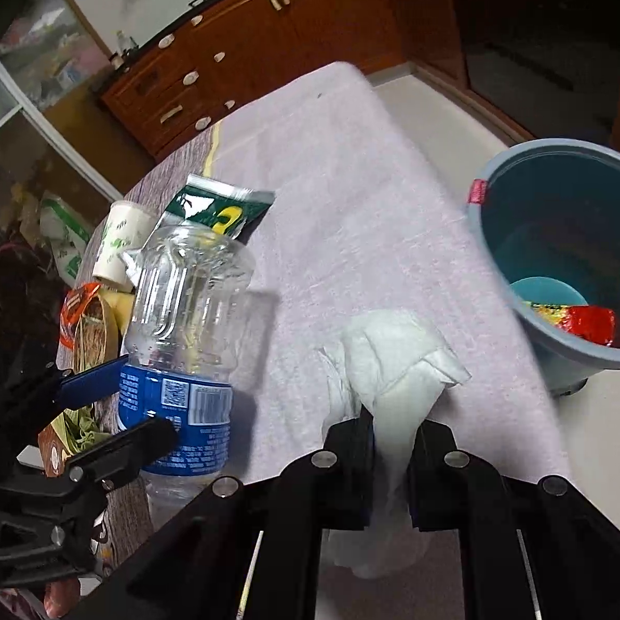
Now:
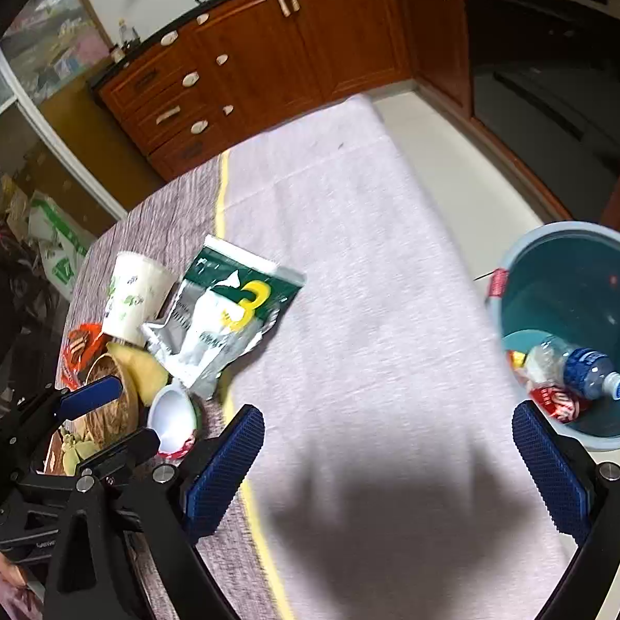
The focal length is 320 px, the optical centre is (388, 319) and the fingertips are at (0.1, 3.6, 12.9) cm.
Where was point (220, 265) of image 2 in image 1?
[199, 197]
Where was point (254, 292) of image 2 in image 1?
[227, 216]
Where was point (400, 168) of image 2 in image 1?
[372, 100]
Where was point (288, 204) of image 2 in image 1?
[268, 146]
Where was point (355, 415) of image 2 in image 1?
[311, 308]
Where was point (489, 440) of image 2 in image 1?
[461, 322]
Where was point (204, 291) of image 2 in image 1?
[182, 220]
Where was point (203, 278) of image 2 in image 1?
[182, 209]
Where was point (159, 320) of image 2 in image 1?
[138, 249]
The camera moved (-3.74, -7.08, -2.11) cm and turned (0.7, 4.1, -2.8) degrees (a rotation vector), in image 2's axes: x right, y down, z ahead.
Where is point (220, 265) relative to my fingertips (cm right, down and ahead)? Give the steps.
Match in image 1: (199, 197)
Lens distortion: too large to triangulate
Estimated depth ≈ 24.9 cm
Right of the camera ≈ -14.7 cm
Down from the camera ≈ -4.7 cm
From the fingertips = (right, down, depth) - fingertips = (-14.7, -4.7, 24.9) - (0.1, 3.6, 12.9) = (-14.8, -8.3, 12.0) cm
Would closing now pinch that exact spot? no
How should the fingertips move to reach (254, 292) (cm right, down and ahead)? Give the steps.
Match in image 1: (227, 216)
Lens distortion: too large to triangulate
Estimated depth ≈ 24.6 cm
Right of the camera ≈ -11.1 cm
Down from the camera ≈ -2.2 cm
From the fingertips = (right, down, depth) - fingertips = (-11.1, -2.2, 24.6) - (0.1, 3.6, 12.9) = (-11.2, -5.8, 11.7) cm
Would closing now pinch that exact spot? no
